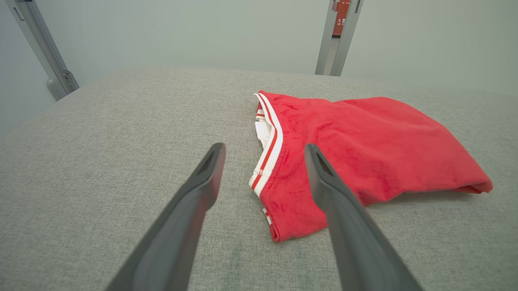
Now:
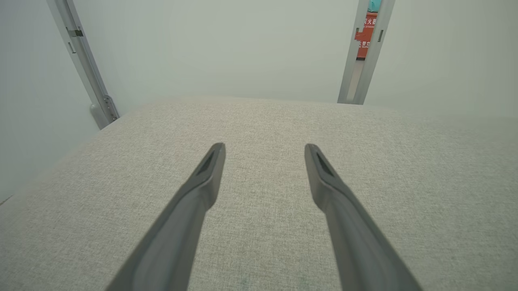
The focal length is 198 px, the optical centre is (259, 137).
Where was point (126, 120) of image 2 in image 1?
[82, 91]
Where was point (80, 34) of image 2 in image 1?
[29, 1]
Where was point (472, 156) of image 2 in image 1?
[438, 121]
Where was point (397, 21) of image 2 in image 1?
out of view
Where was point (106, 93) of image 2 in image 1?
[65, 68]
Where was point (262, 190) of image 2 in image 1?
[228, 155]
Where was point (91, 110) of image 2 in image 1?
[48, 85]
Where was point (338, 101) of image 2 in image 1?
[315, 72]
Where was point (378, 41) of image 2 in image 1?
[355, 12]
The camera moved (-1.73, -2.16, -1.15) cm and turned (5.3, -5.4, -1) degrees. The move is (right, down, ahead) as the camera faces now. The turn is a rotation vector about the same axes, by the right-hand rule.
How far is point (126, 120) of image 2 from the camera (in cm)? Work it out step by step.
Match in image 1: (82, 91)
Lens distortion: too large to triangulate
Depth by eye ~ 39.7 cm
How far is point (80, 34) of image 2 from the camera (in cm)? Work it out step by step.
Match in image 1: (29, 1)
Lens distortion: too large to triangulate
Depth by eye ~ 70.3 cm
